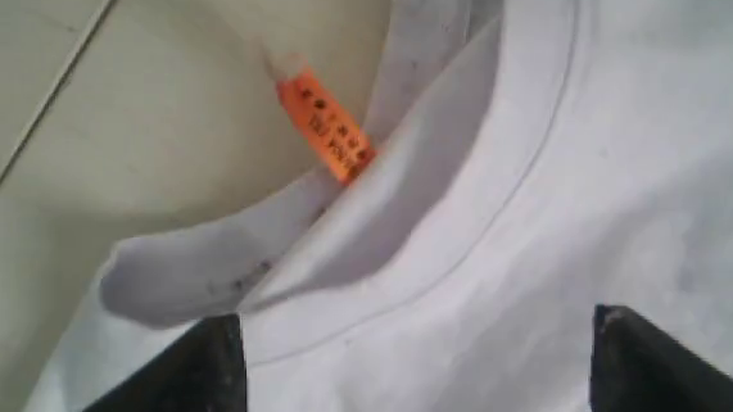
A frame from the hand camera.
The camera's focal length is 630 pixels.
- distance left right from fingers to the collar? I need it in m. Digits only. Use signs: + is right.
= +0.037
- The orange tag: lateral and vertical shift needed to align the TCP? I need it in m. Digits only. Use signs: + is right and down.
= [-0.025, -0.025]
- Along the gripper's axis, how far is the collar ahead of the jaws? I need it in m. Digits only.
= 0.084
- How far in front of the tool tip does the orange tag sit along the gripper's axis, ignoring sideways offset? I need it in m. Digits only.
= 0.074
